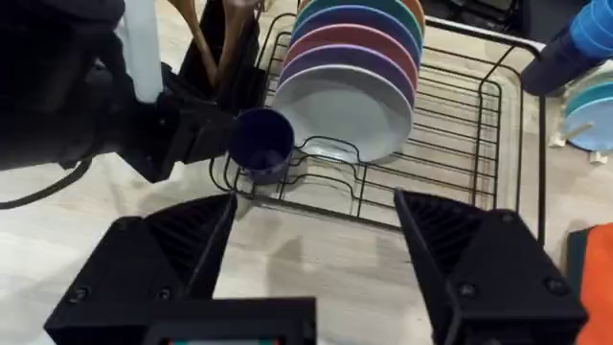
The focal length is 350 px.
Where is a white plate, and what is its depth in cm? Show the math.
Pixel: (339, 102)
Edge pixels: (274, 97), (411, 127)
Size in the image = √((411 − 274)² + (127 − 97)²) = 140 px
True size ≈ 17.2 cm
Depth = focal length × true size ÷ size in the image = 350 × 17.2 ÷ 140 = 43.0 cm
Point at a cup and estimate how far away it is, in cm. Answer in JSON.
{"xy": [261, 149], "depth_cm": 43.6}
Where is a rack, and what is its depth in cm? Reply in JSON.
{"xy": [447, 164], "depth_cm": 53.1}
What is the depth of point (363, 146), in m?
0.486
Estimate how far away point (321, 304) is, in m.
0.460
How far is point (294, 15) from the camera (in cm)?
58.8
